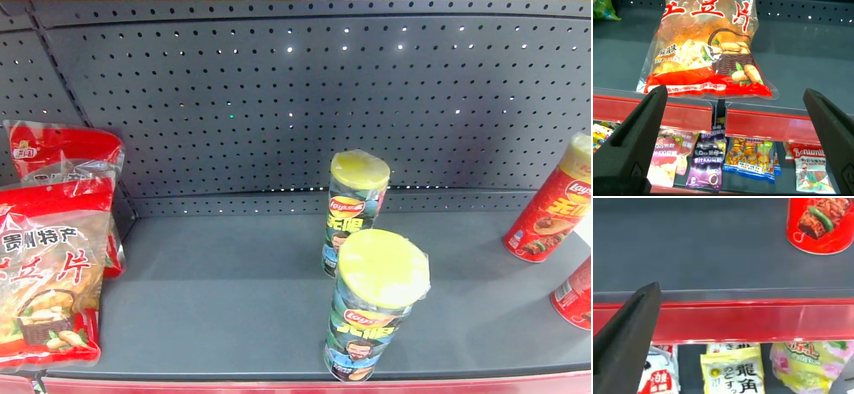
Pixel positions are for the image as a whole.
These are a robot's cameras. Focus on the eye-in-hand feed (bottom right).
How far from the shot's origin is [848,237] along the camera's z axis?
27.6cm

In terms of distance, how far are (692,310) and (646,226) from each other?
0.434 feet

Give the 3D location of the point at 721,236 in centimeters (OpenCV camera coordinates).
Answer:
(-0.2, -6.5, 30.9)

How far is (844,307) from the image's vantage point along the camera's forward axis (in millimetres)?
248

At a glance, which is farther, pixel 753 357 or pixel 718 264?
pixel 753 357

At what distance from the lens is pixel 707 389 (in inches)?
24.84

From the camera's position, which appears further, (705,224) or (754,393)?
(754,393)

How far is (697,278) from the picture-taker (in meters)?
0.268

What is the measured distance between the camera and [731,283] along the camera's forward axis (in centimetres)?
26.2

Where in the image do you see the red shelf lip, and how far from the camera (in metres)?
(755, 313), 0.256 metres

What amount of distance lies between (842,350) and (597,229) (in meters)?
0.457

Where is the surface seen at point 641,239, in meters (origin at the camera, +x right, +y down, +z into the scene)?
(-0.089, -0.062, 0.312)

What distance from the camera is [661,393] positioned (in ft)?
1.994

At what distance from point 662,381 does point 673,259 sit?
1.343 feet

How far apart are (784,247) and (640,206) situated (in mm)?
191

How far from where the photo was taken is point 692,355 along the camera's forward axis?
2.320 ft

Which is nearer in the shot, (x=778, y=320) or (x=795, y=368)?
(x=778, y=320)

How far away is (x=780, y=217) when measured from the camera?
1.077 ft
